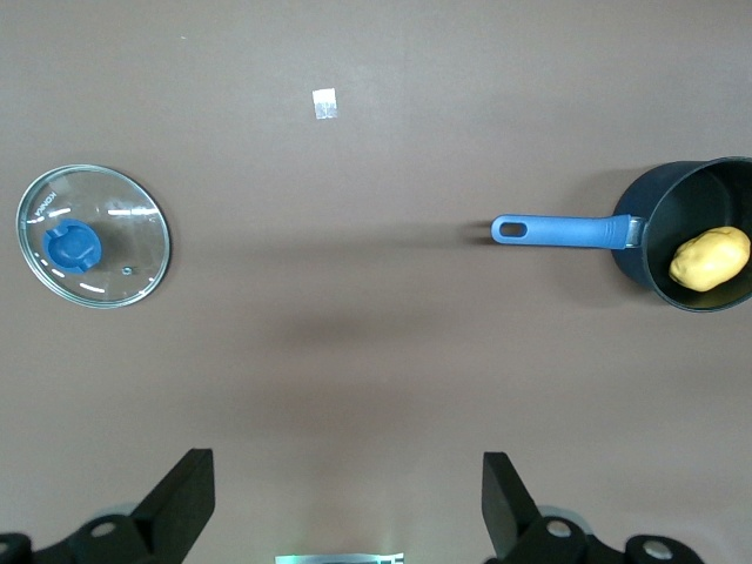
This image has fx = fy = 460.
Query: How wide is the lid, so I know how far to open the claw? No need to be exact. Tell me briefly.
Result: Looks like 18 cm.
Query: How distant is the lid located at column 92, row 229 from the potato located at column 717, row 255? No need to be exact. Answer in a sentence.
Result: The distance is about 70 cm.
Query: How far off is the lid from whoever took this picture? No need to be exact. Answer in a sentence.
Result: I'd say 50 cm.
Query: What's the camera's distance to the potato? No need to be exact. Tell me briefly.
Result: Close to 51 cm.
